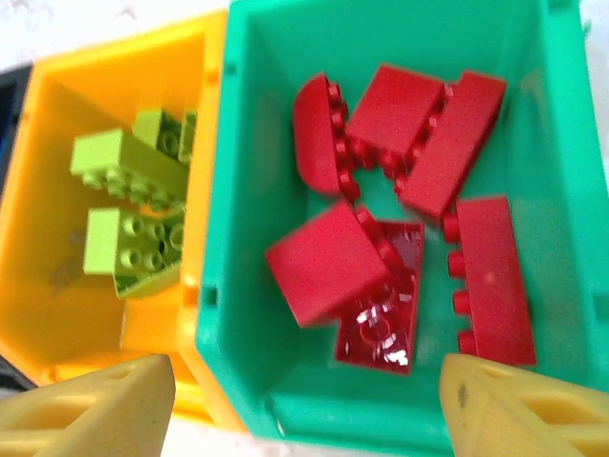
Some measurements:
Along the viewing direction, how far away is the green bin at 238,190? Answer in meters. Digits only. 0.136
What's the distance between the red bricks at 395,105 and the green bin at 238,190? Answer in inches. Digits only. 3.3
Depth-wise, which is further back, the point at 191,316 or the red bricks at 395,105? red bricks at 395,105
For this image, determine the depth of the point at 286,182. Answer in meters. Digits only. 0.176
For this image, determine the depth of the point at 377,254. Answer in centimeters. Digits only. 13.3
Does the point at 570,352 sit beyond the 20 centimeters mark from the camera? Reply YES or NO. NO
